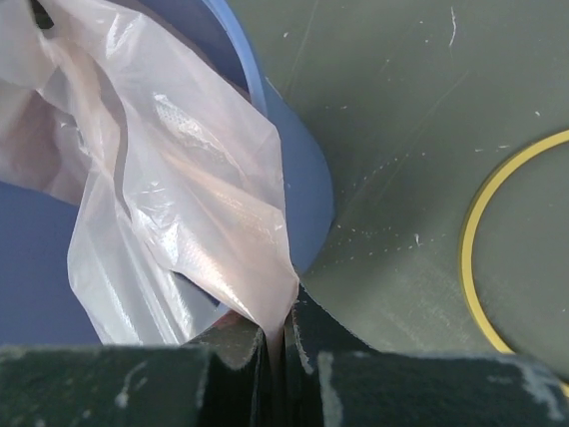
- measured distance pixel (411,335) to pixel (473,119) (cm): 22.7
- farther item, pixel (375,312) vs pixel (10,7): pixel (375,312)
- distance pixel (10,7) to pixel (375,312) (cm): 37.4
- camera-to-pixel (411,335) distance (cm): 39.6
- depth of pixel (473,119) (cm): 38.4
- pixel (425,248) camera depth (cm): 39.5
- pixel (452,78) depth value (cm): 39.2
